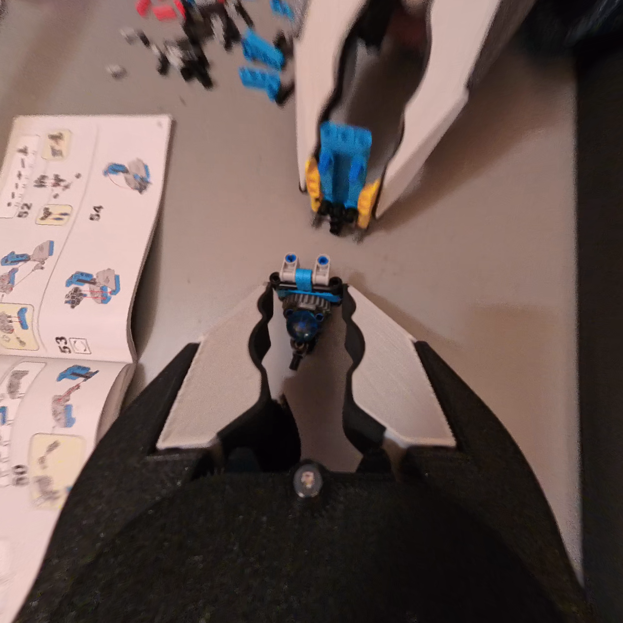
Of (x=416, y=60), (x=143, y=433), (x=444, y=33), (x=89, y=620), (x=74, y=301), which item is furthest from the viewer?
(x=416, y=60)

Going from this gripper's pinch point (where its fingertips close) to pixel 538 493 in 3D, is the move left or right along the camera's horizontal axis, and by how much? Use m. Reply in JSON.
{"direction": "right", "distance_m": 0.046}

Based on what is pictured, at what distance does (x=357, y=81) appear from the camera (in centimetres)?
19.7

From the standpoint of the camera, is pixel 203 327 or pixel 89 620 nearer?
pixel 89 620

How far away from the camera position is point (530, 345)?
0.532ft

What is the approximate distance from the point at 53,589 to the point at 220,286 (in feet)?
0.49

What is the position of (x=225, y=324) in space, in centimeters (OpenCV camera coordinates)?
(-3.3, 0.5, 10.2)

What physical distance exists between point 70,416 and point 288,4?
0.33 m

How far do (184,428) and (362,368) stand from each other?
0.05 meters

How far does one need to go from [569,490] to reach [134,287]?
28.5 centimetres

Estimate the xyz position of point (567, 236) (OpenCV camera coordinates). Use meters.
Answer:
(0.168, -0.049, 0.172)

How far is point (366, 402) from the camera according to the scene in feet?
0.24

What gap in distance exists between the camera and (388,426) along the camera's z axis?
66 mm

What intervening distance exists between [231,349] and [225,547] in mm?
55

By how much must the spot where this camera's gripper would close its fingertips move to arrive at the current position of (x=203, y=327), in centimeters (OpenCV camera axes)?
(-7.2, 2.5, 2.1)

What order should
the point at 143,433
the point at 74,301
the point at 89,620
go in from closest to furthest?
the point at 89,620
the point at 143,433
the point at 74,301

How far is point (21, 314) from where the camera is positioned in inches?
6.49

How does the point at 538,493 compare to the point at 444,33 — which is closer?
the point at 538,493

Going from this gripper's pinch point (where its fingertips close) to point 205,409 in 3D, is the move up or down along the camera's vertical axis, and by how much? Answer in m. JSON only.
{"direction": "down", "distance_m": 0.040}

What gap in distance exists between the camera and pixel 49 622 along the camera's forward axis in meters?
0.04

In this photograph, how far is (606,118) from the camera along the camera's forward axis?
0.17 meters

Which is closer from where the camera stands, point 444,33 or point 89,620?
point 89,620

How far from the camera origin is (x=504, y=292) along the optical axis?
0.17 metres

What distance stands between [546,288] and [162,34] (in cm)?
34.6

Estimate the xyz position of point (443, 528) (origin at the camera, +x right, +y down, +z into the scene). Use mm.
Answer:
(23, 38, 45)

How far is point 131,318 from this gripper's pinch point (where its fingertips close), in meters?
0.12

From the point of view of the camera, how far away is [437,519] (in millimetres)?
46
